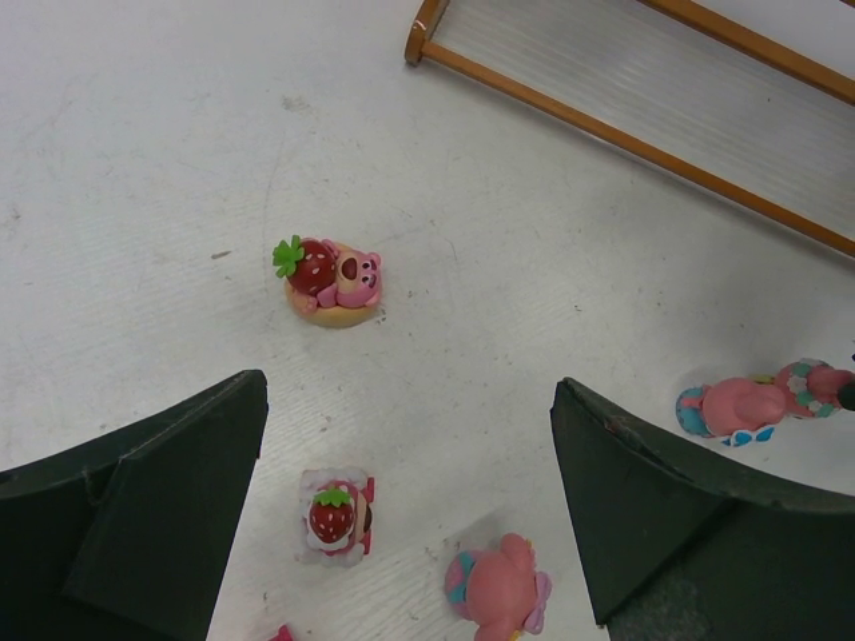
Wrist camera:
Which way should the pink toy at pixel [811, 383] slide to reach the nearer side edge of the photo, left or right?
Right.
Because of the pink toy at pixel [811, 383], which side of the frame is the safe lane, left or right?
Left.
Viewed from the camera, which direction does the pink figurine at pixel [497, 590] move if it trades places with the strawberry toy at pixel [303, 261]: left or right?
Left.
If a loop walks image rows from top to bottom, which of the pink figurine or the pink toy at pixel [811, 383] does it hit first?
The pink toy.
If the photo were flipped upside down, which of the pink figurine or the strawberry toy at pixel [303, 261] would end up nearer the bottom edge?
The strawberry toy.
